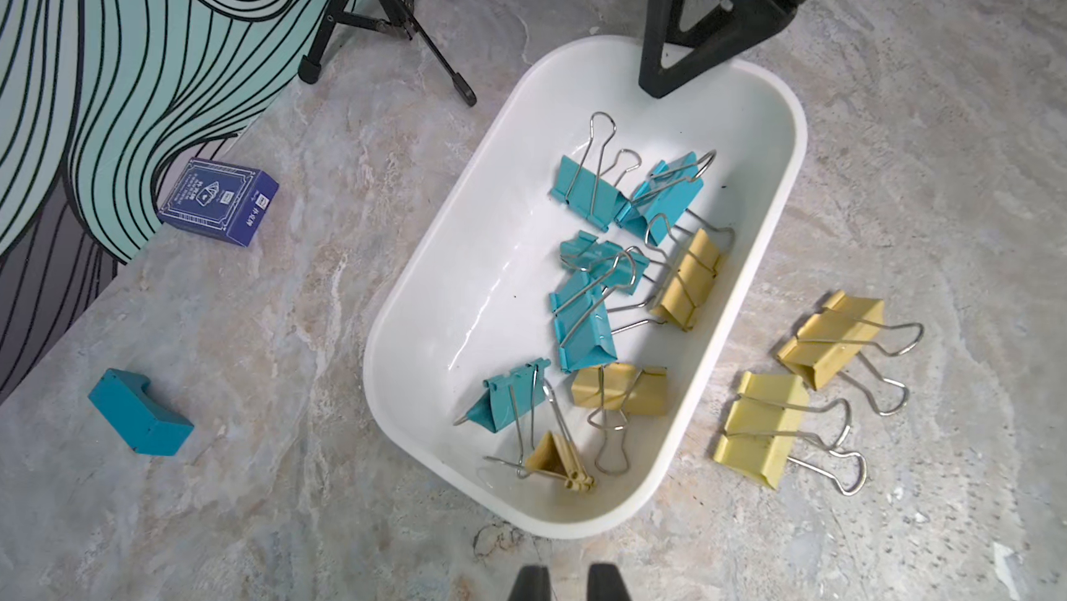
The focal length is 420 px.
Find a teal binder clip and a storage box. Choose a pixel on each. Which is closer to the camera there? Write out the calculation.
Teal binder clip: at (506, 399), depth ≈ 21.9 cm
Storage box: at (221, 196), depth ≈ 35.0 cm
Comparison: 21.9 < 35.0
Closer: teal binder clip
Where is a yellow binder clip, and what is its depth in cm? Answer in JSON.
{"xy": [770, 407], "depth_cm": 21.0}
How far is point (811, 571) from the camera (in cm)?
20.3
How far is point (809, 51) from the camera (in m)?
0.290
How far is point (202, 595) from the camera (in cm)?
26.9
